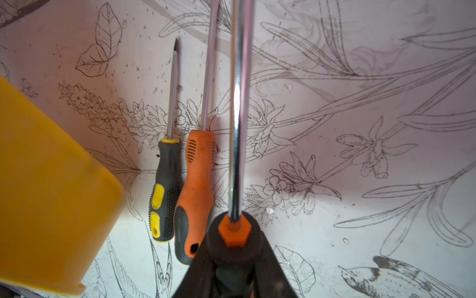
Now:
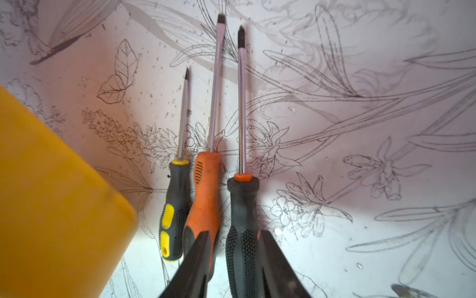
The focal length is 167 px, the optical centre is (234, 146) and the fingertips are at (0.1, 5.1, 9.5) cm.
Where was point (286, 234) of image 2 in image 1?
[278, 213]
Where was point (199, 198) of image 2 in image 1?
[191, 177]
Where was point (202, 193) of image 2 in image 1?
[195, 171]
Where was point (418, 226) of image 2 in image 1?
[401, 202]
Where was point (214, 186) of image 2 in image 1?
[207, 164]
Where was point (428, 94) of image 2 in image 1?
[421, 74]
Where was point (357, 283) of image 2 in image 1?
[342, 257]
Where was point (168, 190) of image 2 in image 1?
[158, 170]
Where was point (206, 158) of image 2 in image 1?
[199, 135]
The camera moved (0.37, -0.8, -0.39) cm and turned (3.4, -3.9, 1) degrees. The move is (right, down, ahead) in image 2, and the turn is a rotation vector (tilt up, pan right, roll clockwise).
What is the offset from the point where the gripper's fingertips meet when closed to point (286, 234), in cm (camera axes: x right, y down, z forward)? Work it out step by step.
In image 1: (278, 213)
Lens distortion: small
Corrected for the turn = (278, 213) rotated by (-3.4, 3.9, -1) degrees = (293, 225)
Shift in y = 225 - 234 = -9 px, too small to triangulate
Depth by eye: about 13.5 cm
Right of the camera: about 4.3 cm
Down from the camera: about 6.7 cm
Offset = (right, down, depth) - fingertips = (4.3, 6.7, 13.5) - (0.1, 5.1, 9.5) = (4.2, 1.6, 4.0) cm
Between the fingers? no
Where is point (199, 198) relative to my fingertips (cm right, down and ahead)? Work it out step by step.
In image 1: (191, 177)
Lens distortion: small, but non-square pixels can throw off triangulation
Depth by eye: about 13.0 cm
Right of the camera: about -2.7 cm
Down from the camera: about 3.8 cm
Offset = (right, down, depth) - fingertips = (-2.7, 3.8, 13.0) - (0.1, 5.1, 9.5) = (-2.8, -1.3, 3.5) cm
Between the fingers? no
